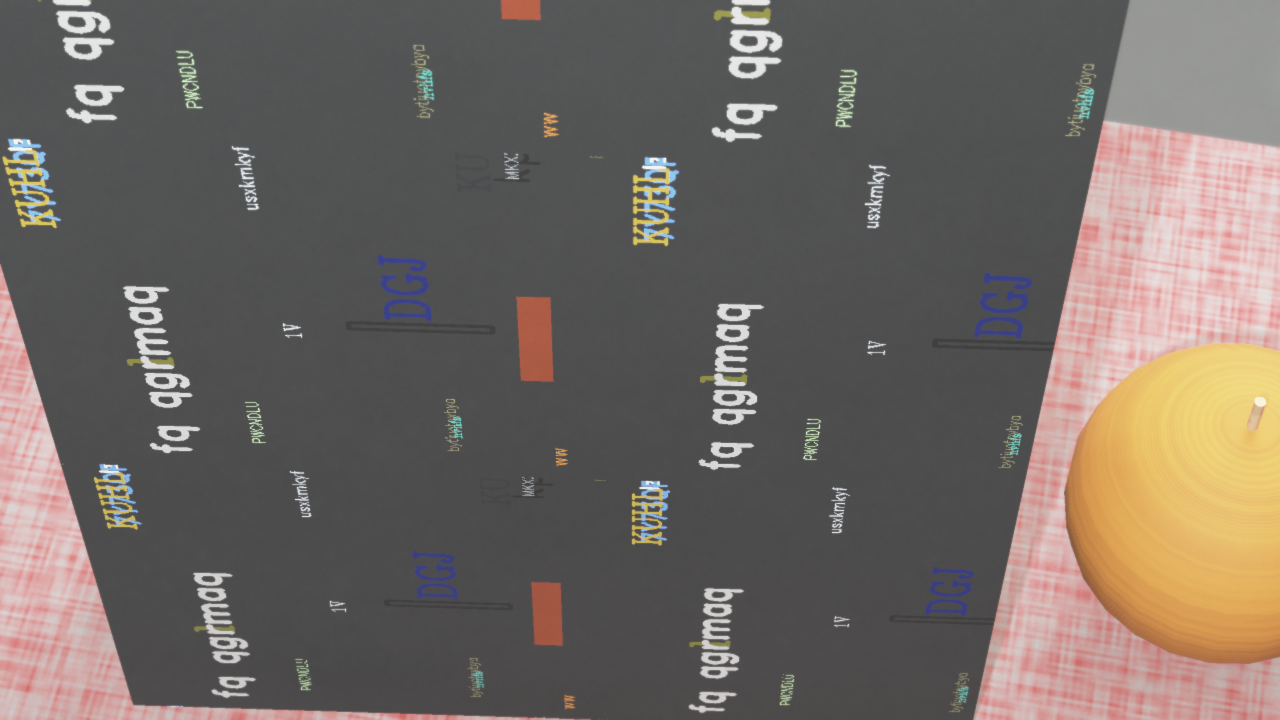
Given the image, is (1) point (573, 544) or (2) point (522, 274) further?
(1) point (573, 544)

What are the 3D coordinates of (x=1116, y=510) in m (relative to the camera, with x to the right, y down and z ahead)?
(0.107, 0.034, 0.689)

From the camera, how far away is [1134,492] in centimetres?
68.5

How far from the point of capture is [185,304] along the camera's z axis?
0.575 m

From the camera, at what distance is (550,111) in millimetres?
521

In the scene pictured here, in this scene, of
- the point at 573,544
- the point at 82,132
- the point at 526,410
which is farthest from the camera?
the point at 573,544

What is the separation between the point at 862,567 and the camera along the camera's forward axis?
0.652 meters

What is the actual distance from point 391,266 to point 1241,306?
29.6 cm

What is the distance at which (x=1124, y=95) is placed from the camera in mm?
1681

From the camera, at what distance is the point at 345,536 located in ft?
2.125

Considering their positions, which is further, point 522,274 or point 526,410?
point 526,410

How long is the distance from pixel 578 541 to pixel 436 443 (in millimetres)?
47

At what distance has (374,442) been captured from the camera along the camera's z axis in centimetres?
61.5

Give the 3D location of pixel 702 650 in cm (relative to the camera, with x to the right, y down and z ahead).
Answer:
(1.4, 6.5, 68.6)

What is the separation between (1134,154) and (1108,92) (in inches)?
11.83

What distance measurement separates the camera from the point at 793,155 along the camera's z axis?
20.85 inches

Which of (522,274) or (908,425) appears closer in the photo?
(522,274)

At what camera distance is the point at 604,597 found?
0.667 metres

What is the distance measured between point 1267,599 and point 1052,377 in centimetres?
10.8

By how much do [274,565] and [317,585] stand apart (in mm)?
12

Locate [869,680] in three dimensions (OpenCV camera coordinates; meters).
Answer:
(0.052, 0.072, 0.696)

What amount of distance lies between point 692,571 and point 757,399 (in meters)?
0.071

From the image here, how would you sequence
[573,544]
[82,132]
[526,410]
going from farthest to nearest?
[573,544]
[526,410]
[82,132]
